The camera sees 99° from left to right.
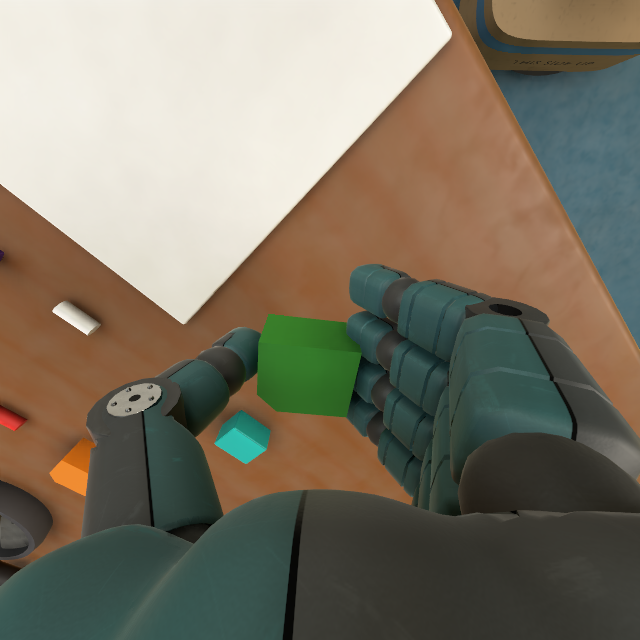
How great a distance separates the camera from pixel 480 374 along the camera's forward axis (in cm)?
6.3

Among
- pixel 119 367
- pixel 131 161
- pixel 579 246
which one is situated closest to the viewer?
pixel 131 161

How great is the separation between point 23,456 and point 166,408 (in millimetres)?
483

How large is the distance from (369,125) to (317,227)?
0.276 ft

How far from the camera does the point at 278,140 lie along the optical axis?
0.689ft

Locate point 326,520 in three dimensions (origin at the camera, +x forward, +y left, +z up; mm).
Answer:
(29, -1, -21)

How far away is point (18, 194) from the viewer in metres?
0.230

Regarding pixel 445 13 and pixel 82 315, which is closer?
pixel 445 13

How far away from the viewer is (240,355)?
149 millimetres

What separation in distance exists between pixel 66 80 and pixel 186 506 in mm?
293

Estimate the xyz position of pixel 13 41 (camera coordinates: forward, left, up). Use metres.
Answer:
(0.187, 0.210, 0.191)

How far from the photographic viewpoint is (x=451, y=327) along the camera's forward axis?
0.098 metres

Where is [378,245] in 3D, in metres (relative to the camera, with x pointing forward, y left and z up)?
(0.249, -0.053, 0.068)

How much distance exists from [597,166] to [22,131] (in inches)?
53.89

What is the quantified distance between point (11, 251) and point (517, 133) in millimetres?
452

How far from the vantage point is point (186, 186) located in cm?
22.5

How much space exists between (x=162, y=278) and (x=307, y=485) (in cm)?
34.3

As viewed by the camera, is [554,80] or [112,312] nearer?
[112,312]

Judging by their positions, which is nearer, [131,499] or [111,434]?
[131,499]

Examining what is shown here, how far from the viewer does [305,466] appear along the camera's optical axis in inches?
15.13

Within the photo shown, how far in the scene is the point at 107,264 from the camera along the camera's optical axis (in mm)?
255

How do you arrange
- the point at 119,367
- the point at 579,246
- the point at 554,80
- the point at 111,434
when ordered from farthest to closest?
the point at 554,80 > the point at 119,367 > the point at 579,246 > the point at 111,434

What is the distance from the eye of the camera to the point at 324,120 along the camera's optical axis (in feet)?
0.669
